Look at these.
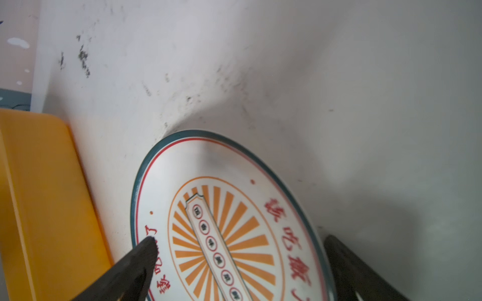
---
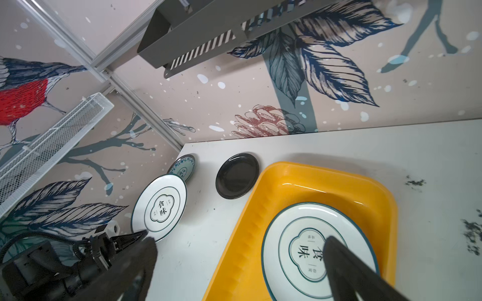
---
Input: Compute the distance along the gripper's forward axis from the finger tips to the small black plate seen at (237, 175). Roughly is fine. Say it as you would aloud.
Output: Thirty-eight centimetres
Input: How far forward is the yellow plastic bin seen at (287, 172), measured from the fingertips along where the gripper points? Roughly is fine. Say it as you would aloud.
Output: Twenty-eight centimetres
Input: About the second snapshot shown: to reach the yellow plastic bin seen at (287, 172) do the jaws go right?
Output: Yes
